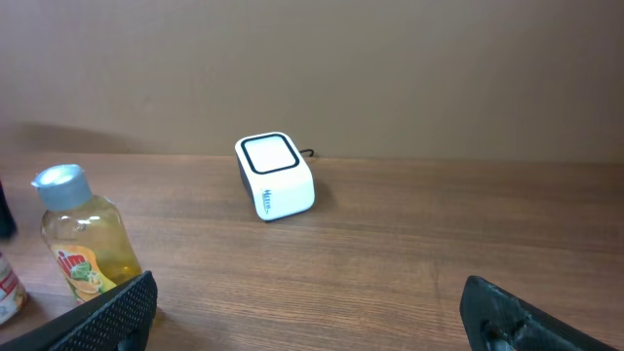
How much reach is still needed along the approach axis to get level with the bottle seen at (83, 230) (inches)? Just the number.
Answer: 5.1
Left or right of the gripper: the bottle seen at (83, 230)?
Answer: left
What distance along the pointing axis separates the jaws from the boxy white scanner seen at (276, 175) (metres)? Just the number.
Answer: 0.328
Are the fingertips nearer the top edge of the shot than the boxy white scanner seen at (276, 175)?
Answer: no
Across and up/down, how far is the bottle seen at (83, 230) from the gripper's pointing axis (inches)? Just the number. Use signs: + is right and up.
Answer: (-6.9, -2.7)
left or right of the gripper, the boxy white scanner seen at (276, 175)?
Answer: left
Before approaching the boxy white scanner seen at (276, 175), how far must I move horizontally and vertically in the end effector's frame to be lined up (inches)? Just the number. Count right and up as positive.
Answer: (-1.9, -4.5)
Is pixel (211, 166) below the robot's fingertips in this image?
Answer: no
